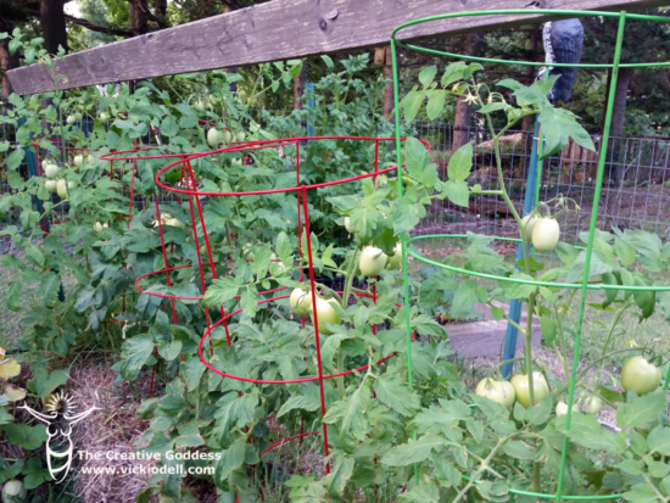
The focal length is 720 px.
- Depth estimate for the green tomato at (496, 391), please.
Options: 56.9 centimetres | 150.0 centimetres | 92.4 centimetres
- 92.4 centimetres
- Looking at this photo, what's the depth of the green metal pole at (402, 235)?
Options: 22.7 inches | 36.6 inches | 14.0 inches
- 36.6 inches
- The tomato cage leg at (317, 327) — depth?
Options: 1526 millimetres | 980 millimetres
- 980 millimetres
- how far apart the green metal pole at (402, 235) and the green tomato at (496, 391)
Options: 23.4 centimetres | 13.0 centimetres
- 23.4 centimetres
